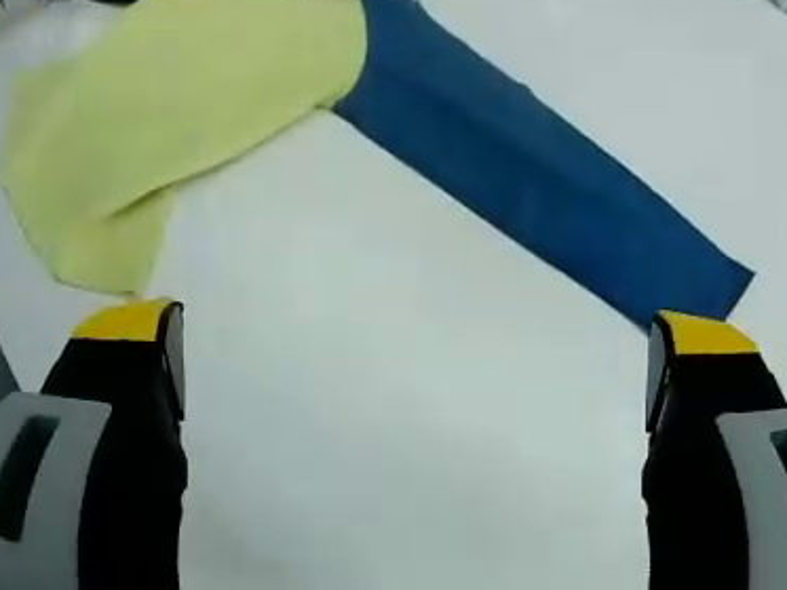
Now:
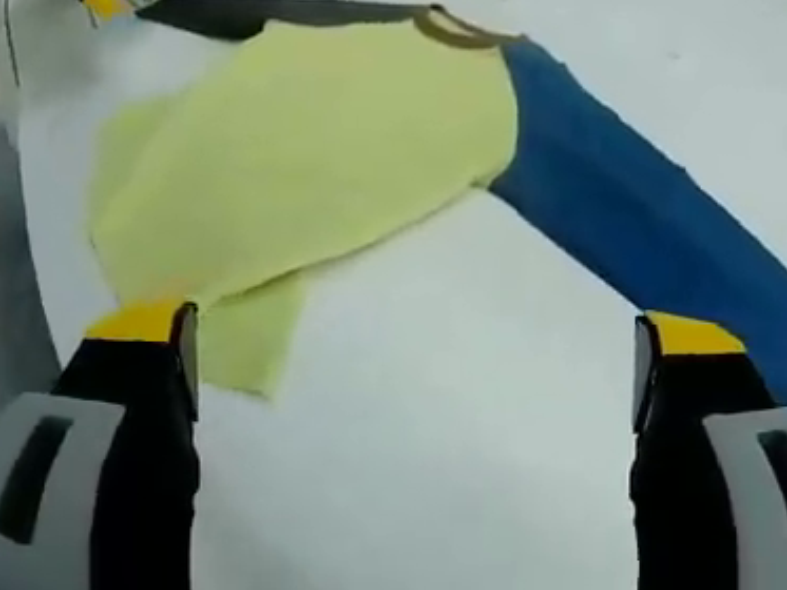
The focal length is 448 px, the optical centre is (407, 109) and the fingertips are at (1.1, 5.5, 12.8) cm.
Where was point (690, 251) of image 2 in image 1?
[526, 158]
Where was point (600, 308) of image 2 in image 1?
[432, 211]
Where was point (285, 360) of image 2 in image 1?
[153, 263]
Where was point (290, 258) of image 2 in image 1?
[160, 179]
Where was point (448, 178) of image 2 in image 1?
[296, 103]
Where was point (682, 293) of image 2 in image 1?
[514, 193]
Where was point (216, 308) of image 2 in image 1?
[100, 226]
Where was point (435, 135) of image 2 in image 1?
[290, 69]
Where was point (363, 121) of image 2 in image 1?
[230, 62]
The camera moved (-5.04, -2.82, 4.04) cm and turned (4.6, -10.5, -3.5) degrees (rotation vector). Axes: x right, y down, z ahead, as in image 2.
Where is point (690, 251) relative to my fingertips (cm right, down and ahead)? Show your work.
Same point in image 1: (526, 158)
Lens distortion: too large to triangulate
Depth by eye ~ 23.5 cm
Right of the camera ~ 18.2 cm
Down from the camera ~ 9.2 cm
From the fingertips = (right, down, depth) - fingertips = (18.2, 9.2, 23.5) - (1.1, 5.5, 12.8) = (17.1, 3.7, 10.7) cm
Between the fingers? no
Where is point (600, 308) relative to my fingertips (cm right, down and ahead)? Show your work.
Same point in image 1: (432, 211)
Lens distortion: too large to triangulate
Depth by eye ~ 21.7 cm
Right of the camera ~ 10.8 cm
Down from the camera ~ 11.2 cm
From the fingertips = (right, down, depth) - fingertips = (10.8, 11.2, 21.7) - (1.1, 5.5, 12.8) = (9.7, 5.7, 8.9) cm
Between the fingers? no
